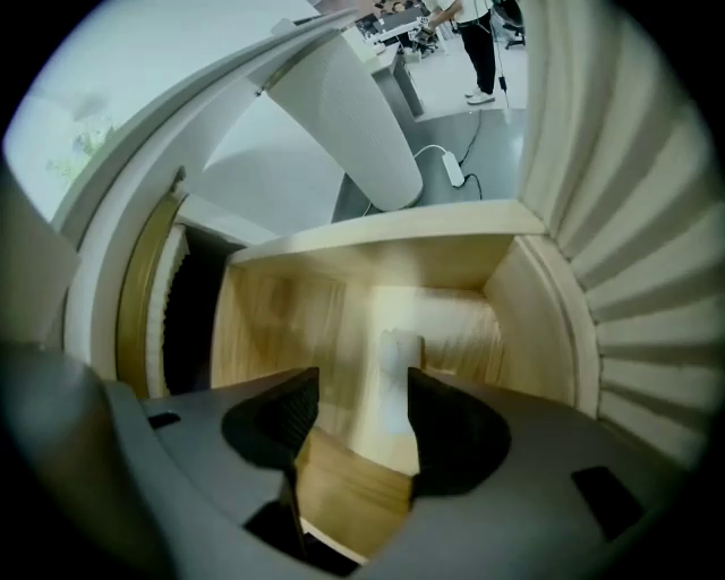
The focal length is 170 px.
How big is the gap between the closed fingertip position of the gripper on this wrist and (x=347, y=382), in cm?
9.0

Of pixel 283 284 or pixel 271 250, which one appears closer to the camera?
pixel 271 250

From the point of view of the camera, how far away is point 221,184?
478 millimetres

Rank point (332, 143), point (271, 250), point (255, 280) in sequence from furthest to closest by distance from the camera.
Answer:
1. point (332, 143)
2. point (255, 280)
3. point (271, 250)

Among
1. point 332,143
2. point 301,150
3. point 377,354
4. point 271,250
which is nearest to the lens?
point 271,250

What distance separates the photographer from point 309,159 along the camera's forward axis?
756 mm

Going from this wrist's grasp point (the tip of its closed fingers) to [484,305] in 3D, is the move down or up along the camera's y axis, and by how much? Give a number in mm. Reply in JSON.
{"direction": "up", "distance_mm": 39}

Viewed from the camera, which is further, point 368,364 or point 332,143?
point 332,143

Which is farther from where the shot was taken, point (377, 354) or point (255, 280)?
point (255, 280)

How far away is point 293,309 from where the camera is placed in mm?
245

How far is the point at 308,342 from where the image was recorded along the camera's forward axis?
21.9 centimetres

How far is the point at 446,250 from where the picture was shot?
8.0 centimetres

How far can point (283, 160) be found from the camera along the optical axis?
0.66 metres

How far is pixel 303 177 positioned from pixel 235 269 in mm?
787

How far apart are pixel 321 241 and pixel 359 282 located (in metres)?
0.09

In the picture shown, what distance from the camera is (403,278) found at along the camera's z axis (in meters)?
0.14

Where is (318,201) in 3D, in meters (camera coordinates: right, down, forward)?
(-0.238, -0.473, 0.846)

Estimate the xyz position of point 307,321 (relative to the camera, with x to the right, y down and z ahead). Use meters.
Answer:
(-0.077, 0.045, 0.228)

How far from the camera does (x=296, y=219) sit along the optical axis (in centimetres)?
76.5

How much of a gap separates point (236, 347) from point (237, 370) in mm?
36

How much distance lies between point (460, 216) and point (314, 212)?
0.91 m

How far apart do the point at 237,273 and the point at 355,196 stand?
0.88 metres

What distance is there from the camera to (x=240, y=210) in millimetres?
559

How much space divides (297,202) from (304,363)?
2.588 ft

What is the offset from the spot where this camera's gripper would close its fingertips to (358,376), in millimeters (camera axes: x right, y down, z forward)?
(2, 42, 66)

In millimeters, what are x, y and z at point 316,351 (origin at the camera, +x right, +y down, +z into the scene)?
(-60, 82, 210)

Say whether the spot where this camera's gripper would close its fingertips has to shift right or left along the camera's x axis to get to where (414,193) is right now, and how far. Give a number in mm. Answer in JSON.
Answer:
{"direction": "right", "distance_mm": 223}
